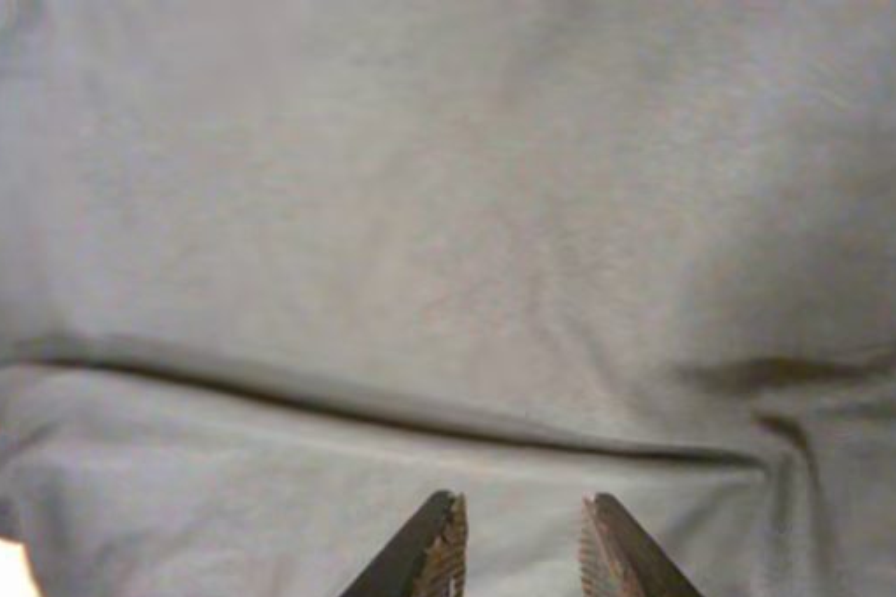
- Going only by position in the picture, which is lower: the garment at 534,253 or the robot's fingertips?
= the robot's fingertips
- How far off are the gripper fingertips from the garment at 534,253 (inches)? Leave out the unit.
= 5.8
